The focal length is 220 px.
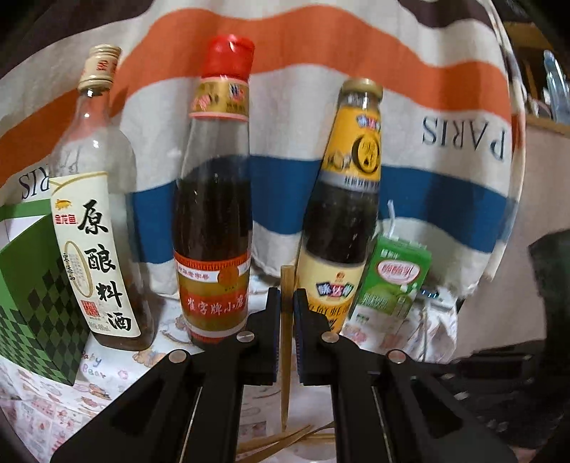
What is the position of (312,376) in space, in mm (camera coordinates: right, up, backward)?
(10, -47, -64)

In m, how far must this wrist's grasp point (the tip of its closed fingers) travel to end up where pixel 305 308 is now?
0.032

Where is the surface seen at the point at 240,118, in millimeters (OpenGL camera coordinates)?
(-28, 77, -125)

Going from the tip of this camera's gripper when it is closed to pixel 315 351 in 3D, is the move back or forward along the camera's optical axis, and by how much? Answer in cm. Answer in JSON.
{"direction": "back", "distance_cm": 5.8}

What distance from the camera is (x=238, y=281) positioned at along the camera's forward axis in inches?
6.28

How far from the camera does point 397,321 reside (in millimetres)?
217

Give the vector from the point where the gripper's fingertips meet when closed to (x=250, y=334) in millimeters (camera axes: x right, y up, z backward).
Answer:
(-13, -3, 52)

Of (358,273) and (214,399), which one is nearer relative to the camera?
(214,399)

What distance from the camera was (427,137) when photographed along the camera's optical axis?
197 millimetres

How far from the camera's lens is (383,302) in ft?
0.727

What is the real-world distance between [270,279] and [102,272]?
0.192 metres

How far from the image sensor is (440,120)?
7.10 inches

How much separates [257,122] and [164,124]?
79 mm

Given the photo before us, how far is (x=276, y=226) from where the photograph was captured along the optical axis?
7.38 inches

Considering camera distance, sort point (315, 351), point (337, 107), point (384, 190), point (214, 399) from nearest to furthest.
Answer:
point (214, 399) → point (315, 351) → point (337, 107) → point (384, 190)

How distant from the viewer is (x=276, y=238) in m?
0.192

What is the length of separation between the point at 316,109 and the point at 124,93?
5.93 inches

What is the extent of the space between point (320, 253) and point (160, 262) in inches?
5.29

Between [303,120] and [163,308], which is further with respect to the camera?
[163,308]

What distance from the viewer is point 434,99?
0.172 metres

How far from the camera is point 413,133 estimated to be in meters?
0.192

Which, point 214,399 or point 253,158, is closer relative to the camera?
point 214,399

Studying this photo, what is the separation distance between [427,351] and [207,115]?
491mm

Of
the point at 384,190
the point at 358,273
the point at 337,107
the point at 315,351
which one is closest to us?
the point at 315,351

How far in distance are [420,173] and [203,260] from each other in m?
0.246

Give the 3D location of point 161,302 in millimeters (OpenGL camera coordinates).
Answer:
(-143, -76, -219)

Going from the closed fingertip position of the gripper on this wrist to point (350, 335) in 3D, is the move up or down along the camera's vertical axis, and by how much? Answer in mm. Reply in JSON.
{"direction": "down", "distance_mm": 75}
